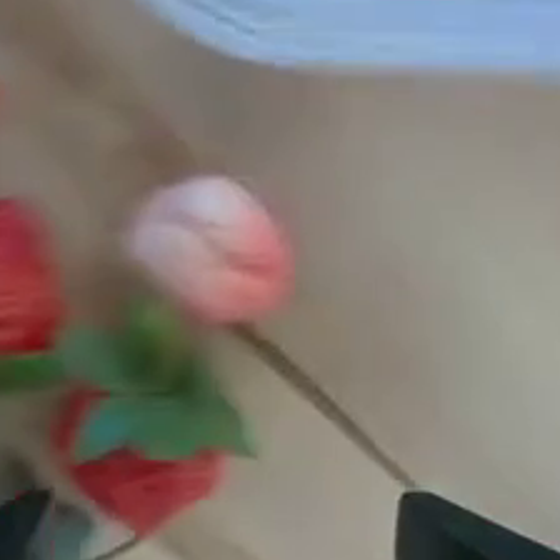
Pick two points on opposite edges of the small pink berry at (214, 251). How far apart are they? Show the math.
Physical span ≈ 2.3 cm
Edge pixels: (175, 298), (258, 201)
Span in the image = √((258 − 175)² + (298 − 201)²) = 128 px
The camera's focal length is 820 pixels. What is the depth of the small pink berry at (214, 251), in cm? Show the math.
Depth = focal length × physical span / span in the image = 820 × 2.3 / 128 = 14.7 cm
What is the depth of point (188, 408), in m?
0.158
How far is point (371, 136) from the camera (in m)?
0.154
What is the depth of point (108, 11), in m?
0.149
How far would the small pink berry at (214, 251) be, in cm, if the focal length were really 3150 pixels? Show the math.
Depth = focal length × physical span / span in the image = 3150 × 2.3 / 128 = 56.6 cm
